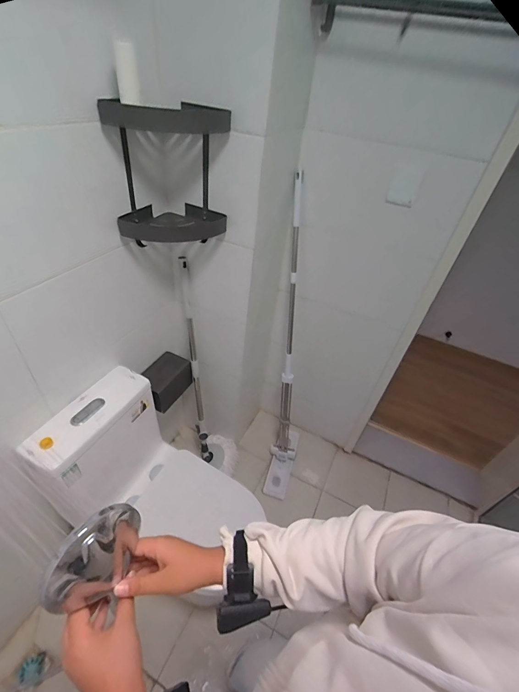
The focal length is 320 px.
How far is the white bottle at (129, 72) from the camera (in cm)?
69.2
